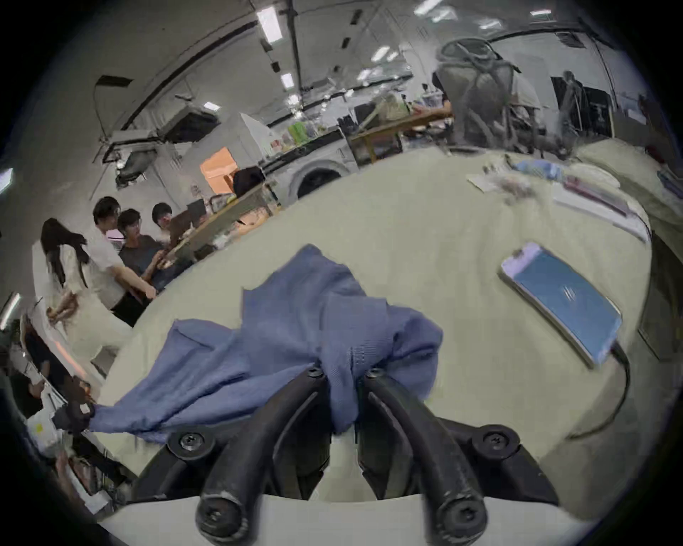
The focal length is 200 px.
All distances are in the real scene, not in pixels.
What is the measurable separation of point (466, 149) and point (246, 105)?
803.4 cm

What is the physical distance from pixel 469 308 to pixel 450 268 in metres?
0.061

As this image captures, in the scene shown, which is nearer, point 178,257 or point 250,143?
point 178,257

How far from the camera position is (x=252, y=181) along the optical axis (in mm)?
1152

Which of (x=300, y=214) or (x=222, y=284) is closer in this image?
(x=222, y=284)

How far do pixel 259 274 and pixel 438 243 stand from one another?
1.193 feet

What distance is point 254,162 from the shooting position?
5031mm

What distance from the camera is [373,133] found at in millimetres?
1097

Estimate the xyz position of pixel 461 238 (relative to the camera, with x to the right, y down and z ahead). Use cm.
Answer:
(16.4, -4.8, 24.2)

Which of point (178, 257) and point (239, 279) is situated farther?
point (178, 257)

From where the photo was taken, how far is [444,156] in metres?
0.595

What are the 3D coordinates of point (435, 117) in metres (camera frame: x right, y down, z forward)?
(0.657, -1.085, 1.028)

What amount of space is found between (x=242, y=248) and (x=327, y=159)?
848 mm

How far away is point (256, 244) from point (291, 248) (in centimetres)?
27.9

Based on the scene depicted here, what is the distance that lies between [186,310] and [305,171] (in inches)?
42.92

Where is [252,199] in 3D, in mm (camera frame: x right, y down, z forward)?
(-557, -466, 1142)

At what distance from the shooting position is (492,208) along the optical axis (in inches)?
10.11

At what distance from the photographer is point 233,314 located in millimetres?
345

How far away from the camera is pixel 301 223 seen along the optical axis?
608mm

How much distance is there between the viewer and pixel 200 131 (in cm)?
379.9

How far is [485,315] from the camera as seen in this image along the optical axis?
152 mm

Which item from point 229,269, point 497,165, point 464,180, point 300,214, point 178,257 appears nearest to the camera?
point 497,165

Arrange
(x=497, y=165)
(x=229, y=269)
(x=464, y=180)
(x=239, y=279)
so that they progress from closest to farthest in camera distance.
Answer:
1. (x=497, y=165)
2. (x=464, y=180)
3. (x=239, y=279)
4. (x=229, y=269)
